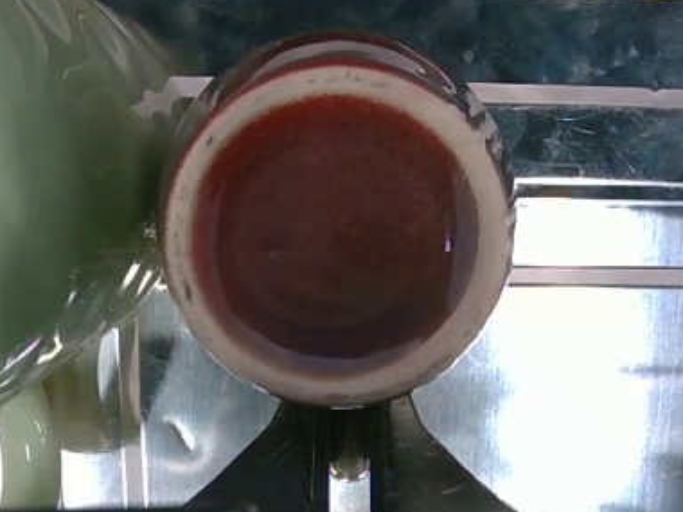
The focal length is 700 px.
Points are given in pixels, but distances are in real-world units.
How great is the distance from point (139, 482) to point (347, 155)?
0.422ft

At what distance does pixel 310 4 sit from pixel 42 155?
0.094 meters

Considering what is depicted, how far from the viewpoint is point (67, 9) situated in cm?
10.2

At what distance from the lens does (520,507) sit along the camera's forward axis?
7.25 inches

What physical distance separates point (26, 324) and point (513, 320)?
120 mm

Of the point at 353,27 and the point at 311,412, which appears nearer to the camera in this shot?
the point at 311,412

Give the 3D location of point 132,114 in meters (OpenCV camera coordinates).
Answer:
(-0.034, -0.023, 0.114)

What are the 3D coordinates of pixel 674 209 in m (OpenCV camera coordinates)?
(0.083, -0.012, 0.173)

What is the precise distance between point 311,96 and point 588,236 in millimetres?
111

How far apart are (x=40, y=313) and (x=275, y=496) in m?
0.040

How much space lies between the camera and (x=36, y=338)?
9.5 cm

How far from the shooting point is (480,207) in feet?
0.284

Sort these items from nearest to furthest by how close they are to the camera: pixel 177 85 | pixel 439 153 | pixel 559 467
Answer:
pixel 439 153 < pixel 177 85 < pixel 559 467

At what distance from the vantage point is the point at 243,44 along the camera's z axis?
0.538ft

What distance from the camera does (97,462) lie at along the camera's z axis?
179 millimetres

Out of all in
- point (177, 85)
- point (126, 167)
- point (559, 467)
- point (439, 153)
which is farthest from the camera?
point (559, 467)

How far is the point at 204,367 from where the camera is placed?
17.6 centimetres

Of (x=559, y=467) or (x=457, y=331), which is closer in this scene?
(x=457, y=331)

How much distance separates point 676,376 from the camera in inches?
7.08

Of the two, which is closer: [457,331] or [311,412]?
[457,331]

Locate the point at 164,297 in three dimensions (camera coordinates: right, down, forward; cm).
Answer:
(-4.4, 1.0, 17.3)

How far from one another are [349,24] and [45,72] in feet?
0.299

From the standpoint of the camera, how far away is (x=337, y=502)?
0.260 feet
